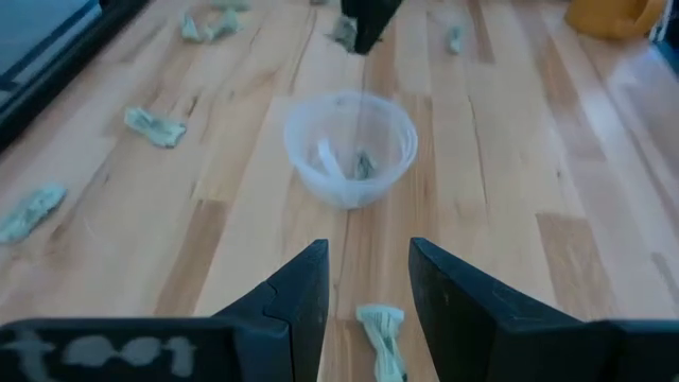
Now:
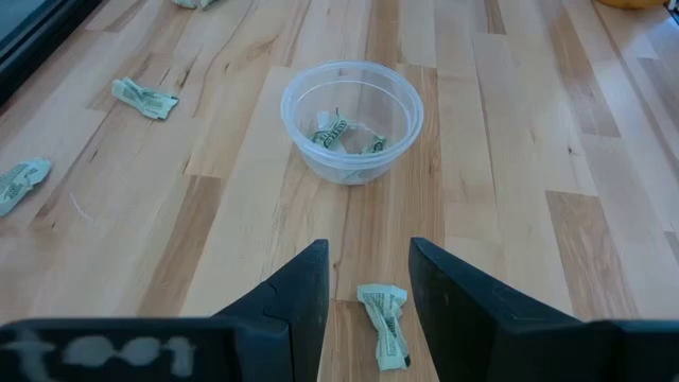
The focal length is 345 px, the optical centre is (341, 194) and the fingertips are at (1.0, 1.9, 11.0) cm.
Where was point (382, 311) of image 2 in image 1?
[380, 331]
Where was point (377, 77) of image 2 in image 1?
[374, 107]
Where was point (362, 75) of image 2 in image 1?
[360, 105]
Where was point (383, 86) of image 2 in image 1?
[380, 115]
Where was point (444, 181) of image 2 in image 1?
[438, 204]
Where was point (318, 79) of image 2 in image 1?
[318, 108]
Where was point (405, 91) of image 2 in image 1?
[401, 119]
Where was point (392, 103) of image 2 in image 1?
[388, 130]
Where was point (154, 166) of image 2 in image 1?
[162, 191]
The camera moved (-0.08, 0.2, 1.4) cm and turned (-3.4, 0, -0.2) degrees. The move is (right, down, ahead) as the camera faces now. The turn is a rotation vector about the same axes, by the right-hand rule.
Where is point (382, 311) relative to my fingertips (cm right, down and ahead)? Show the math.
Match in image 1: (380, 331)
Lens distortion: small
Corrected for the turn = (380, 331) rotated by (3.4, 0, 0.2) degrees = (379, 308)
Shift in x = 379 - 382 = -3 px, too small to triangulate
Depth by eye ≈ 22.5 cm
Right of the camera = (x - centre x) * depth / focal length = (382 - 341) * 22.5 / 345 = 2.7 cm
Down from the camera = (y - centre y) * depth / focal length = (311 - 194) * 22.5 / 345 = 7.6 cm
From the fingertips = (right, down, depth) - fingertips = (2.7, 7.6, 22.5) - (1.0, 1.9, 11.0) = (1.7, 5.7, 11.5) cm
Between the fingers? no
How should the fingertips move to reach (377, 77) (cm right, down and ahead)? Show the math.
Match in image 1: (374, 107)
Lens distortion: small
Corrected for the turn = (374, 107) rotated by (3.4, 0, 0.2) degrees = (375, 85)
Shift in y = 85 - 77 = 8 px, too small to triangulate
Depth by eye ≈ 28.6 cm
Right of the camera = (x - centre x) * depth / focal length = (377 - 341) * 28.6 / 345 = 3.0 cm
Down from the camera = (y - centre y) * depth / focal length = (77 - 194) * 28.6 / 345 = -9.7 cm
From the fingertips = (right, down, depth) - fingertips = (3.0, -9.7, 28.6) - (1.0, 1.9, 11.0) = (2.0, -11.6, 17.6) cm
Between the fingers? no
